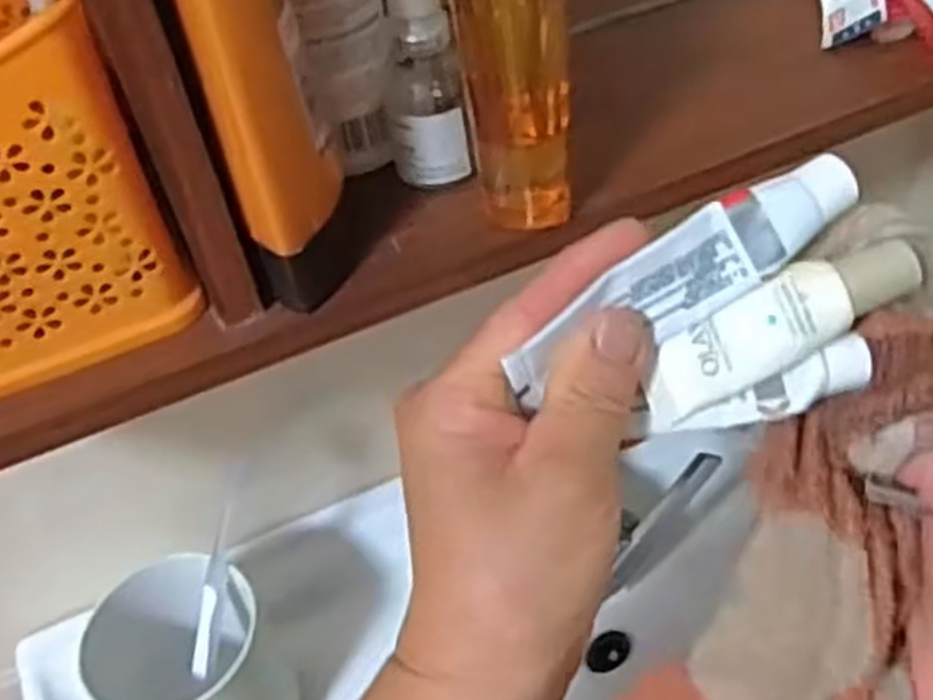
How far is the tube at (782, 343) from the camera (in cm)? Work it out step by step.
Edges: (643, 412), (911, 245)
Physical span ≈ 9.1 cm
Span in pixels = √((911 - 643)² + (412 - 245)²) = 316 px
Focal length ≈ 1030 px
Depth = focal length · physical span / span in pixels = 1030 · 9.1 / 316 = 29.7 cm
